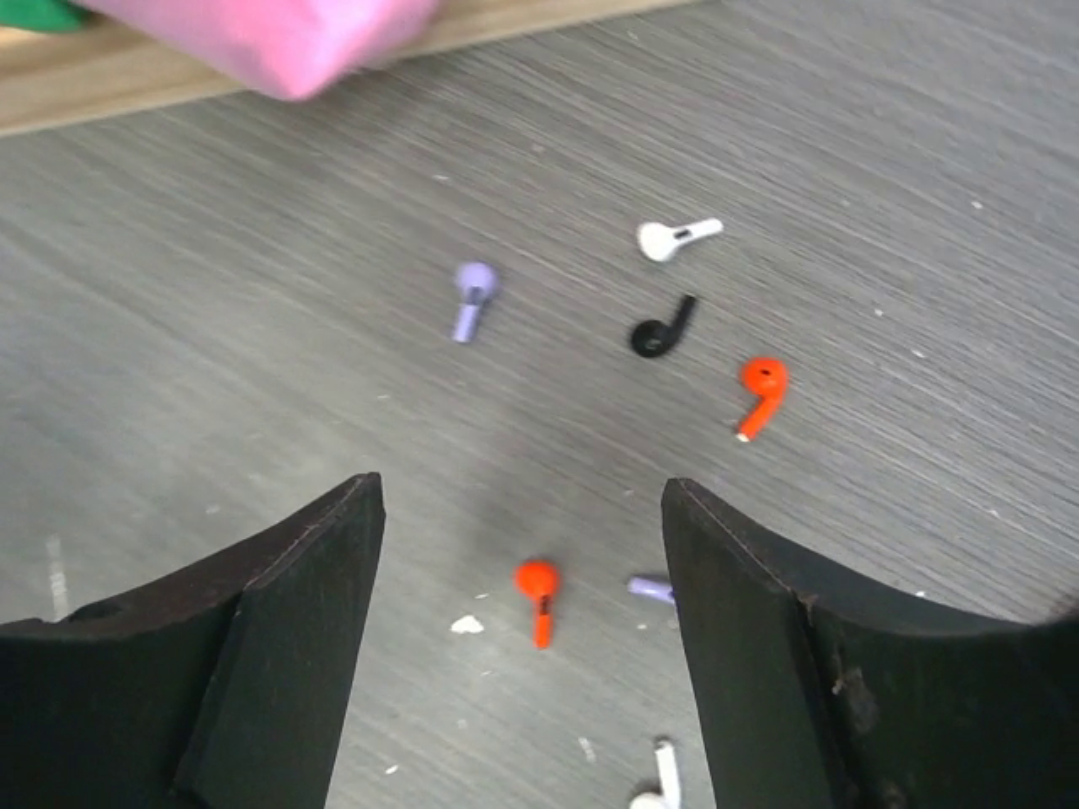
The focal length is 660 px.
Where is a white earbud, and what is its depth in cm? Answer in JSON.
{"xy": [658, 240], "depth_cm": 25.7}
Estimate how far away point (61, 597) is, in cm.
27.6
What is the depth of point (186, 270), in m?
0.287
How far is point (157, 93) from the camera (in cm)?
28.8
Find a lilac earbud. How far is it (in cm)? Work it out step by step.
Pixel: (477, 278)
Edge pixels: (473, 337), (479, 263)
Span in the image = sqrt((479 - 473)**2 + (337 - 263)**2) = 74 px
Actual span ~ 2.9 cm
Depth = focal length * actual span / span in the image = 660 * 2.9 / 74 = 25.9 cm
